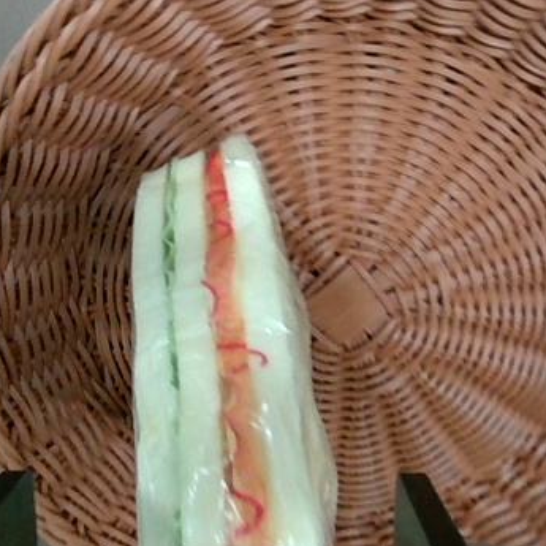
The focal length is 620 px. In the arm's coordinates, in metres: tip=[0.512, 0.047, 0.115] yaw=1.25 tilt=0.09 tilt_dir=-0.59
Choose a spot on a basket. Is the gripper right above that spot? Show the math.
Basket: at (513, 182)
Going straight down, the gripper lands at: (220, 476)
Gap right in the image: about 0.107 m
Gap up in the image: about 0.069 m
Image right, in the arm's axes = (cos(yaw), sin(yaw)) = (cos(1.25), sin(1.25)) = (0.315, 0.949)
Image up, in the arm's axes = (-sin(yaw), cos(yaw)) = (-0.949, 0.315)
Move = gap right * image right + gap up * image up = 0.107 * (0.315, 0.949) + 0.069 * (-0.949, 0.315) = (-0.032, 0.123) m
Goal = tip + move = (0.512, 0.047) + (-0.032, 0.123) = (0.480, 0.170) m
Length of the move = sqrt((-0.032)^2 + 0.123^2) = 0.127 m
Lined up (within 0.02 m)? 0.127 >= 0.02, so no
